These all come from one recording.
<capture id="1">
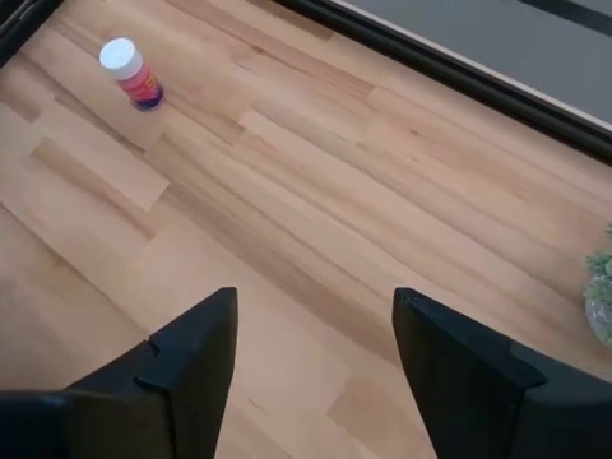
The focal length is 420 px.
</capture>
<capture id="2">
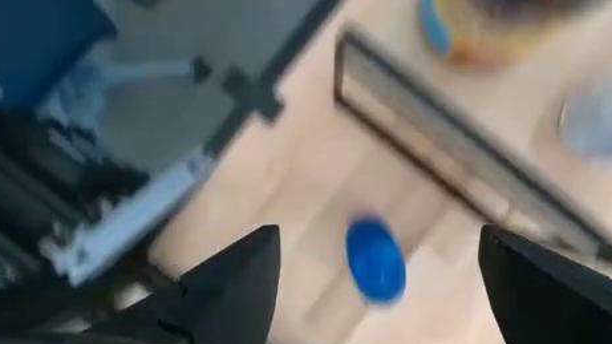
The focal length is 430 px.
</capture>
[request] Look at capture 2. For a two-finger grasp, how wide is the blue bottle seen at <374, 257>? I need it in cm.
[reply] 4 centimetres.
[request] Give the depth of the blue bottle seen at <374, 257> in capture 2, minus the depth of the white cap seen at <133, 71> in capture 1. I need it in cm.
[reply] -12 centimetres.
